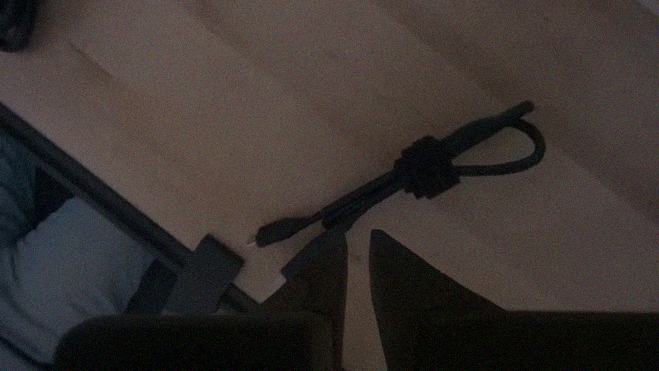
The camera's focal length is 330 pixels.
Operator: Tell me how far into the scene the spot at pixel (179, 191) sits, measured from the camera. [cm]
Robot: 17.1 cm
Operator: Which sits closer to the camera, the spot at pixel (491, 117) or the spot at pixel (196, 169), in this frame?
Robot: The spot at pixel (491, 117)
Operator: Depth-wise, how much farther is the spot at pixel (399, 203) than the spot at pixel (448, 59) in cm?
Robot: 2.3 cm
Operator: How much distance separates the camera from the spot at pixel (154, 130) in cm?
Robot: 16.3 cm
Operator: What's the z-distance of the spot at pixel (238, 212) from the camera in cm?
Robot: 16.6 cm
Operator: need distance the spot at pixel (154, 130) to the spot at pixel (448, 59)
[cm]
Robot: 13.6 cm
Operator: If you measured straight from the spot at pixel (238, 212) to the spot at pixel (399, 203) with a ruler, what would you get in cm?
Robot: 7.8 cm
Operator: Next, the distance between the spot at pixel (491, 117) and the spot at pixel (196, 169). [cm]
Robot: 13.3 cm
